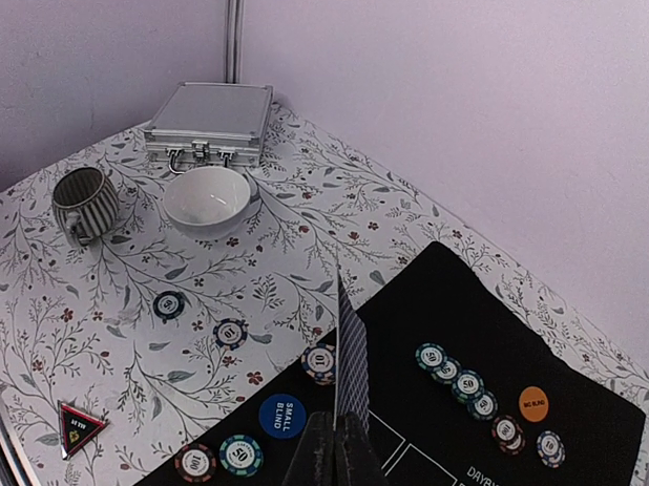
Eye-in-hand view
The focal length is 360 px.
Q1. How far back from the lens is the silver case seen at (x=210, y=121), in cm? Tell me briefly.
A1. Looks like 57.4 cm.

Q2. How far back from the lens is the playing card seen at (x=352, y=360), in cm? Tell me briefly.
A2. Looks like 13.4 cm.

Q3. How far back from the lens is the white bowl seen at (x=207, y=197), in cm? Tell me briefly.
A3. Looks like 49.1 cm.

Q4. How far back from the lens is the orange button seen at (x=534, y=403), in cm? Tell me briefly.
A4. Looks like 37.2 cm.

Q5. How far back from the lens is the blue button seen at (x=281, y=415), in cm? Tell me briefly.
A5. Looks like 33.5 cm.

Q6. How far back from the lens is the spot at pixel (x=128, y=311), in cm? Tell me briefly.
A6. Looks like 38.8 cm.

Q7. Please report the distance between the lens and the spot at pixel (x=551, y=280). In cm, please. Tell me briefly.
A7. Its depth is about 50.8 cm.

